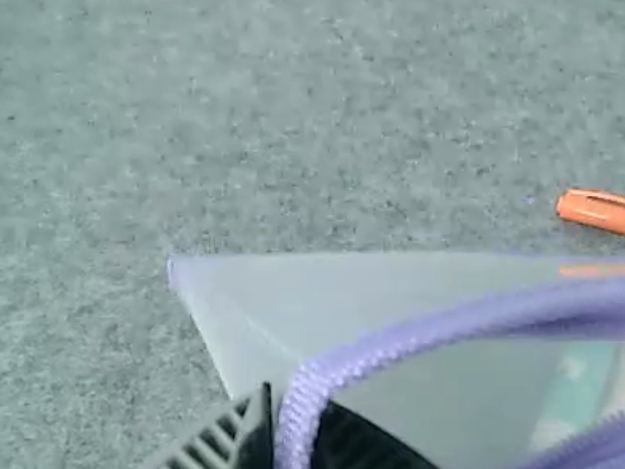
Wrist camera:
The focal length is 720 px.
depth from camera for the spot at pixel x=286, y=70
I need it in cm. Round it. Number only. 41
What's the distance from my viewpoint to the spot at pixel x=471, y=246 (cm)? Round it. Number only. 34
What's the camera depth reading for the spot at pixel x=255, y=461 (cm)? Round it. Number only. 11
What's the length of the vector from the spot at pixel x=255, y=461 to the spot at pixel x=603, y=80 (cm)? Round it. Number only. 35
Find out if the spot at pixel x=603, y=80 is farther than 80 centimeters from the camera
Write 1 for yes and 0 for no. 0
